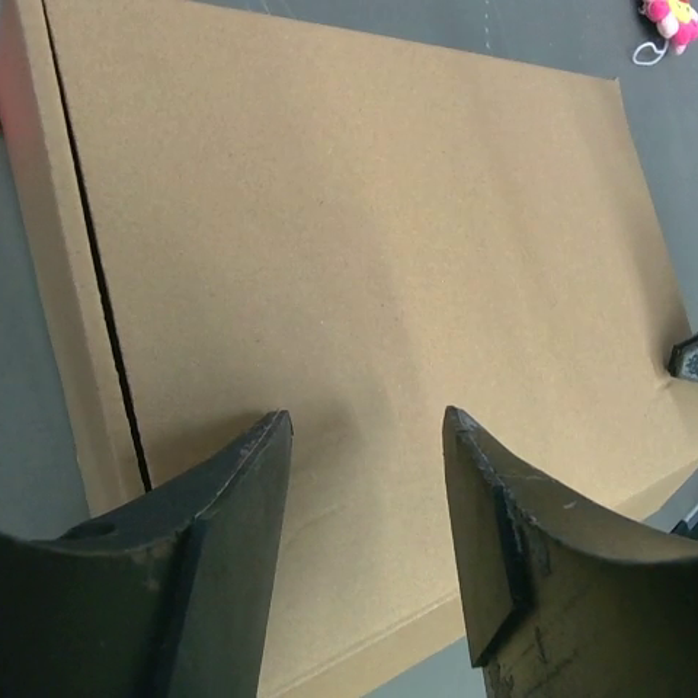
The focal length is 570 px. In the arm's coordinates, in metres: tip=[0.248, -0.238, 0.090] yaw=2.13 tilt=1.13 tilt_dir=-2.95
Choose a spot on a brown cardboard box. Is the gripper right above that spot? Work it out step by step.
Brown cardboard box: pixel (354, 231)
Where the gripper would land: (333, 423)
Gap right in the picture ≈ 0.006 m
Gap up in the picture ≈ 0.056 m
Picture right, in the arm's axes = (cos(yaw), sin(yaw)) = (cos(2.13), sin(2.13)) = (-0.531, 0.848)
Picture up, in the arm's axes = (-sin(yaw), cos(yaw)) = (-0.848, -0.531)
Move = gap right × picture right + gap up × picture up = 0.006 × (-0.531, 0.848) + 0.056 × (-0.848, -0.531) = (-0.051, -0.025) m
New position = tip + move = (0.248, -0.238) + (-0.051, -0.025) = (0.197, -0.263) m
Length of the move = √((-0.051)² + (-0.025)²) = 0.057 m
Lined up (within 0.02 m)? 0.057 ≥ 0.02, so no
